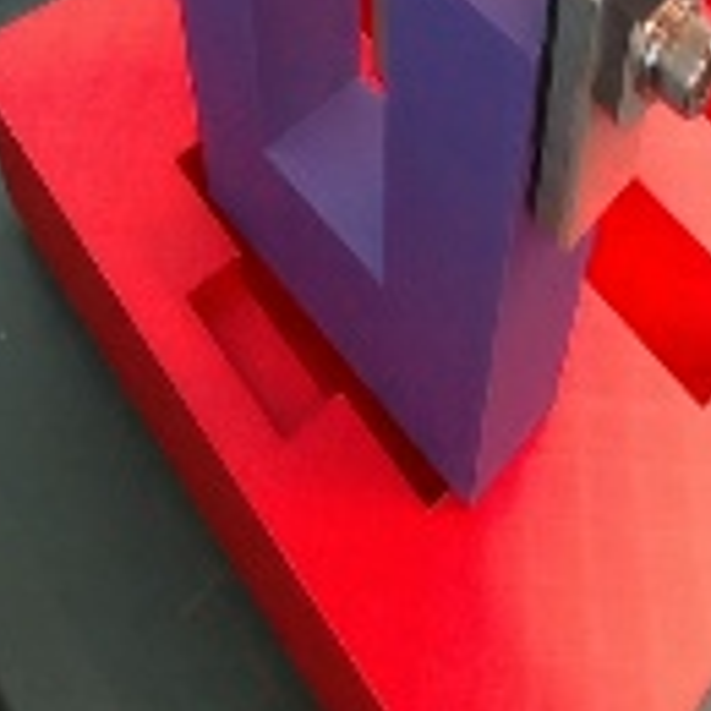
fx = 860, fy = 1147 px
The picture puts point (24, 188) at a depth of twenty-six centimetres.
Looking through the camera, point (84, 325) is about twenty-eight centimetres away.
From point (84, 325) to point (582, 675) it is seventeen centimetres.
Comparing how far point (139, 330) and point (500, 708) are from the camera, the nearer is point (500, 708).
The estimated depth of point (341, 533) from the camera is nineteen centimetres.
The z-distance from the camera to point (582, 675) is eighteen centimetres.
